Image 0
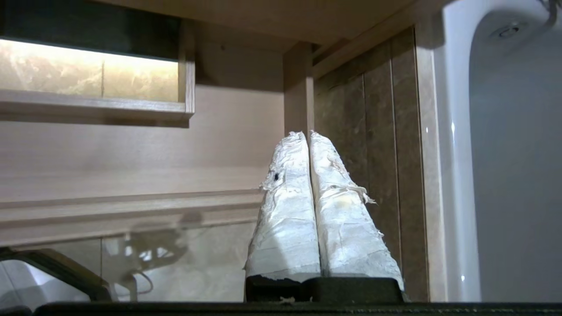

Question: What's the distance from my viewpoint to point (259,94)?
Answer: about 70.2 cm

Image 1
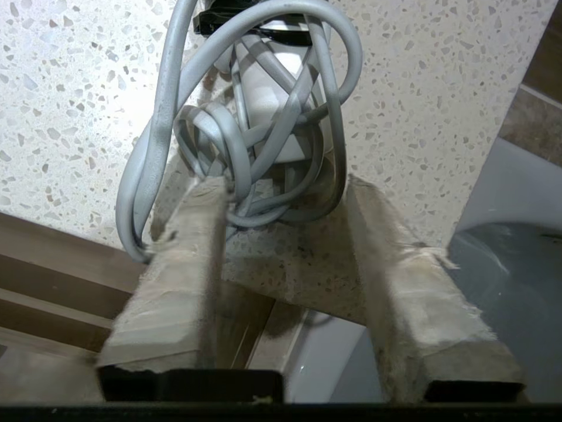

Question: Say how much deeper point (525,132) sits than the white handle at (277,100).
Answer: about 33.8 cm

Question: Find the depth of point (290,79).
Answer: about 13.5 cm

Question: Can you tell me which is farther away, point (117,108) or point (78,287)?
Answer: point (78,287)

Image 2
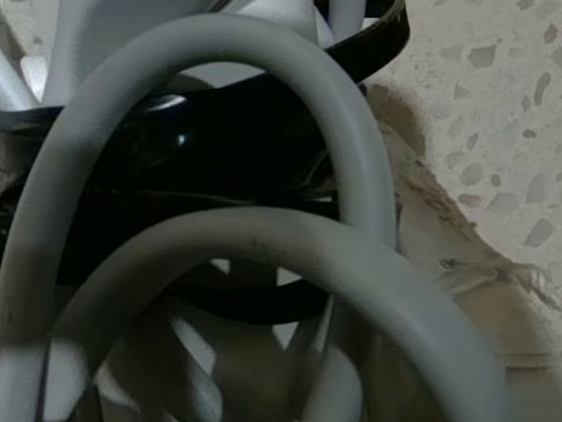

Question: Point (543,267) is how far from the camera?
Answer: about 14.7 cm

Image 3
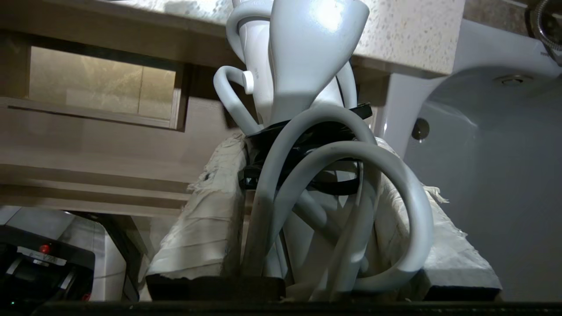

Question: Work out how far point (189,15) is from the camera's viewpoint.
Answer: about 24.8 cm

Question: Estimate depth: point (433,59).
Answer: about 30.5 cm

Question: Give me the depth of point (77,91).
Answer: about 74.0 cm

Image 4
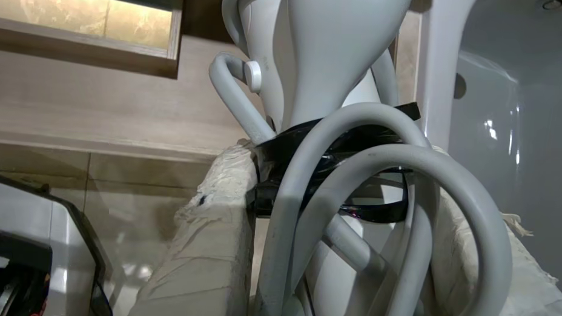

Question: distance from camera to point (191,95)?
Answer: about 87.4 cm

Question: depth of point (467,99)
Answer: about 108.8 cm

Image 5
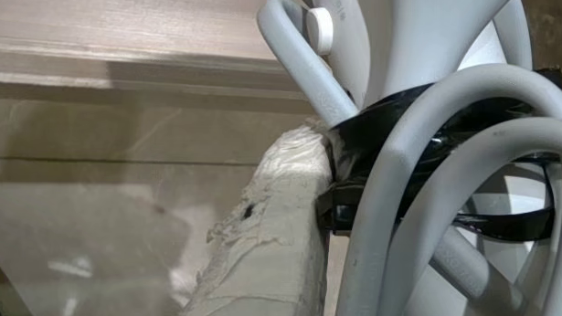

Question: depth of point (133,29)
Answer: about 56.0 cm

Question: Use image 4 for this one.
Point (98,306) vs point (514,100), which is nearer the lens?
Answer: point (98,306)

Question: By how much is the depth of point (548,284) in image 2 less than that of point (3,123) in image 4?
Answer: 62.3 cm

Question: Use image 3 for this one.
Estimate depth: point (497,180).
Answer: about 89.9 cm

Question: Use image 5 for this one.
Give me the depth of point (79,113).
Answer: about 77.9 cm

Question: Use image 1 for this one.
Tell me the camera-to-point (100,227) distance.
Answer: about 16.9 cm

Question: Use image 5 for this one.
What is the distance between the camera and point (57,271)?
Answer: about 77.6 cm

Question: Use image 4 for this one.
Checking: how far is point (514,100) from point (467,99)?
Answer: about 17.5 cm

